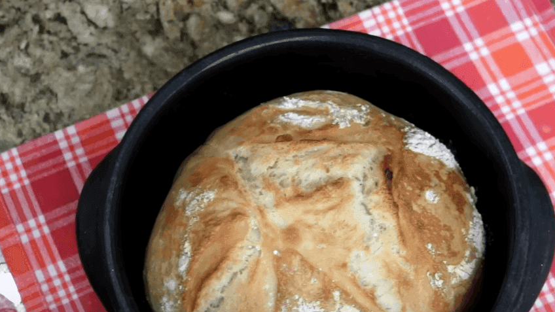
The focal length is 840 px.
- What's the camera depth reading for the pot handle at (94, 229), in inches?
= 20.8
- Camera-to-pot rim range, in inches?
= 19.9
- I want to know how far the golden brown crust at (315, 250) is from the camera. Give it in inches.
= 19.1
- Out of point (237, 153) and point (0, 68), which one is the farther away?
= point (0, 68)
